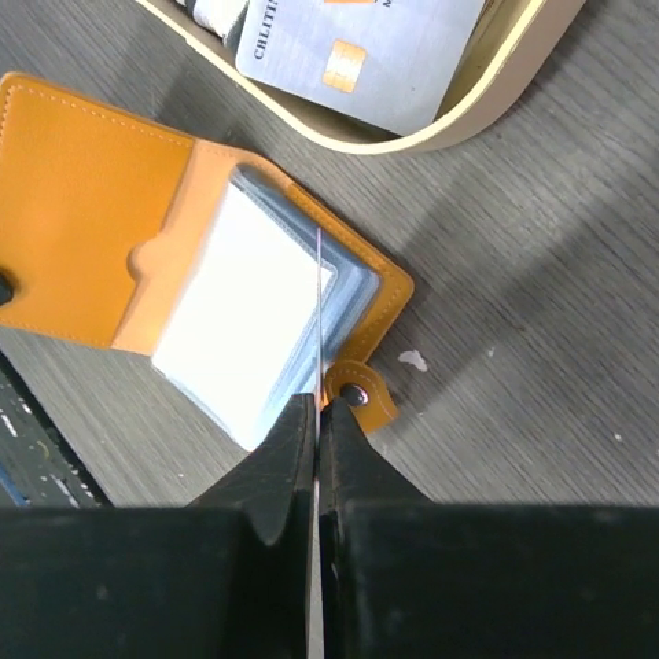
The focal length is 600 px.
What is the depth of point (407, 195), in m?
0.192
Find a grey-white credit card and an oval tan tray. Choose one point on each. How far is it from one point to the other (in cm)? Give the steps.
Grey-white credit card: at (361, 55), depth ~ 14.9 cm
Oval tan tray: at (511, 62), depth ~ 13.1 cm
Gap across the image ~ 3.4 cm
Depth gap = 14.9 - 13.1 = 1.8 cm
Distance = sqrt(gap across the image**2 + depth gap**2) = sqrt(3.4**2 + 1.8**2) = 3.8 cm
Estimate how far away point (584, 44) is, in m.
0.157
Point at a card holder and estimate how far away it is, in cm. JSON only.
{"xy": [102, 186], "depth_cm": 20.1}
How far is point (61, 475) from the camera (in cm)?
33.1
